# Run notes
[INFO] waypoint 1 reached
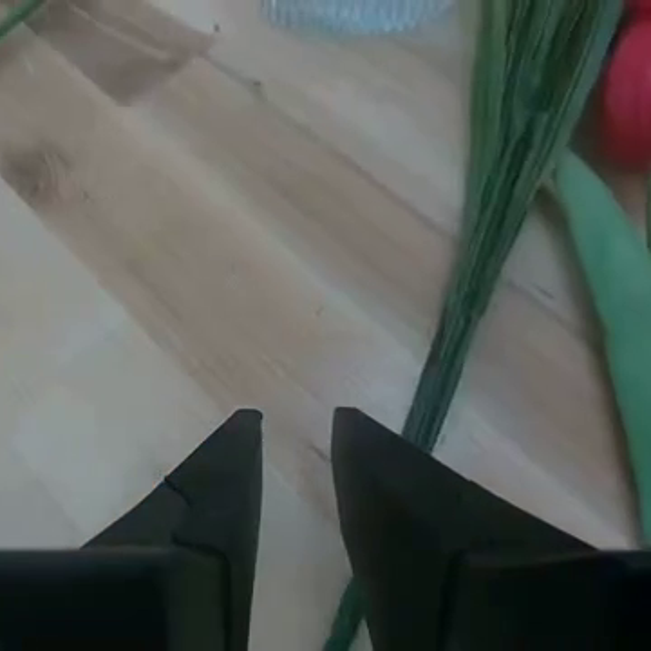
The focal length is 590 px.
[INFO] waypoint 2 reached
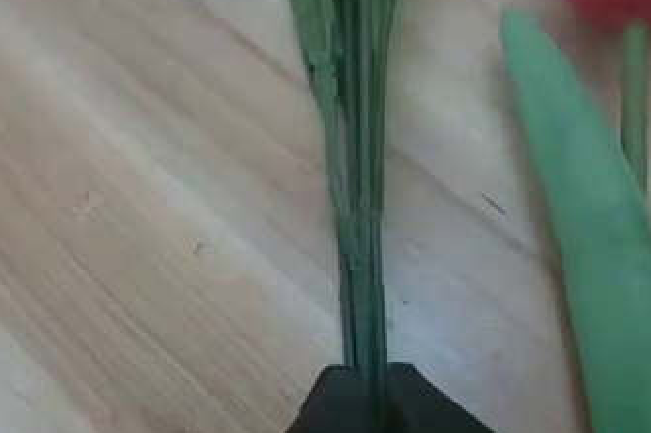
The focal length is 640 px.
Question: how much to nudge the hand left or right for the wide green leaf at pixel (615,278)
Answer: Right by 0.034 m.

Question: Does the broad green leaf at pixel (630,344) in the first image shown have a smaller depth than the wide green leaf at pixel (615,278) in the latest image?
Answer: No.

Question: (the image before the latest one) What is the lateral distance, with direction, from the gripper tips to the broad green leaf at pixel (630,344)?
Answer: Right by 0.078 m.

